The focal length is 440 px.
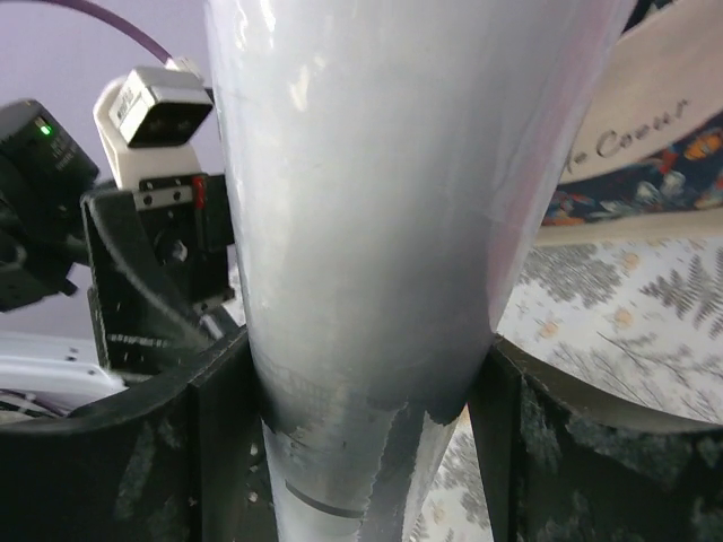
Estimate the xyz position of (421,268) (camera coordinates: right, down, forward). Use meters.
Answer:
(0.009, -0.001, 0.072)

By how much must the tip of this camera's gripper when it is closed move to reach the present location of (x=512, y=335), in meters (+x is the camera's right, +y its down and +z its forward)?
(0.144, 0.039, 0.279)

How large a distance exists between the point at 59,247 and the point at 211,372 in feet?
0.870

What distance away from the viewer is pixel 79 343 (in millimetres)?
473

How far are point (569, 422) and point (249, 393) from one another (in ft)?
0.304

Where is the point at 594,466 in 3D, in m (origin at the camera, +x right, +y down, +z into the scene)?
(0.034, 0.028, 0.065)

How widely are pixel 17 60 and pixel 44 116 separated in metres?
0.445

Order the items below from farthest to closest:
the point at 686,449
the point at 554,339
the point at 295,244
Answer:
the point at 554,339 > the point at 295,244 > the point at 686,449

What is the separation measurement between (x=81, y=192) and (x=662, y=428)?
32.2 centimetres

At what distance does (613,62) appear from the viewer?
0.735ft

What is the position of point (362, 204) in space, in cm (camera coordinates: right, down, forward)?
(-0.1, -1.0, 6.5)

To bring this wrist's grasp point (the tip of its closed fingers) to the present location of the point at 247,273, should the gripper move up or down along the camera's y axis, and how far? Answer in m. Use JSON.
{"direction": "up", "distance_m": 0.020}

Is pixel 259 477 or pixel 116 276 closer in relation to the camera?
pixel 116 276

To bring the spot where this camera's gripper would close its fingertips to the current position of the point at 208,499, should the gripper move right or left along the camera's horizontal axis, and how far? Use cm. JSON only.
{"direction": "left", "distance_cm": 3.4}

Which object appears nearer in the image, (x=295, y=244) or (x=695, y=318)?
(x=295, y=244)

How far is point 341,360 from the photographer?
3.39 inches

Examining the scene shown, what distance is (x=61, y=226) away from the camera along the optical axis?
0.927 ft

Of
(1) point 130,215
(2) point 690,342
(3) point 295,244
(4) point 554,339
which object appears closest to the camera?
(3) point 295,244

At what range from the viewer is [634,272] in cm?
39.5

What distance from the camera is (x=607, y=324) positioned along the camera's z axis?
0.384 metres

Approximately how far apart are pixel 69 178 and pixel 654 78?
34.6 centimetres

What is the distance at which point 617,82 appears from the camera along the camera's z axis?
236 mm

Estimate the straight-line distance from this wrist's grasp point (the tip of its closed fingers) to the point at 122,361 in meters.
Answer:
0.159

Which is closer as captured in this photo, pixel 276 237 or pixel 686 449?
pixel 686 449

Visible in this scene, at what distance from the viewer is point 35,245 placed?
0.977 feet

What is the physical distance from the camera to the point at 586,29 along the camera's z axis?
0.056m

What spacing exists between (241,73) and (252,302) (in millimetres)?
46
